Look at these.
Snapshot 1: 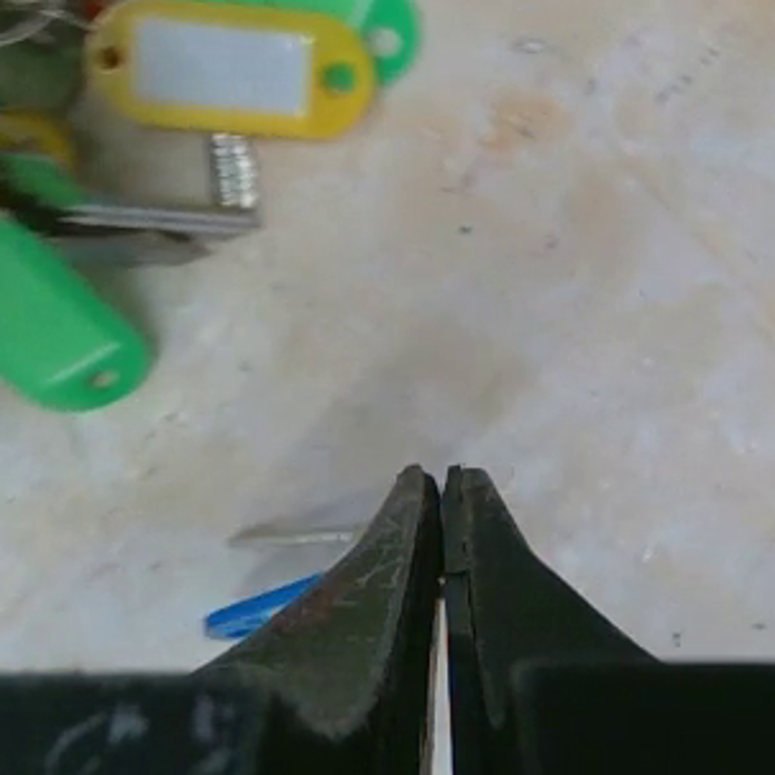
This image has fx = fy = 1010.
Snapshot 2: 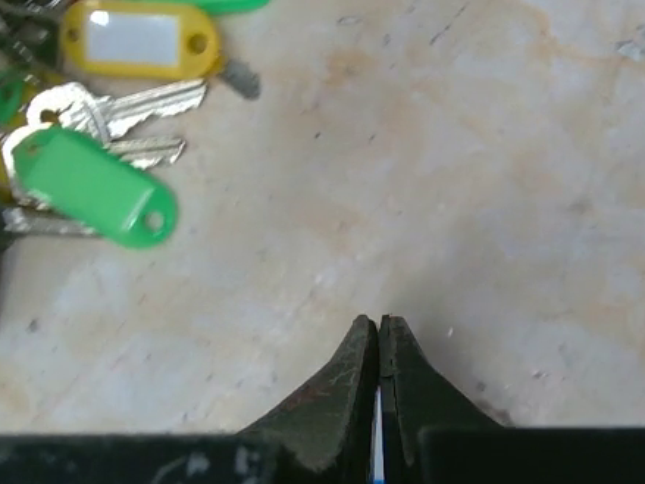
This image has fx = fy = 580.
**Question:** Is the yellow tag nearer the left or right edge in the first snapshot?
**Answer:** left

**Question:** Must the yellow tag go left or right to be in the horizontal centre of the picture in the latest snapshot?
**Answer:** right

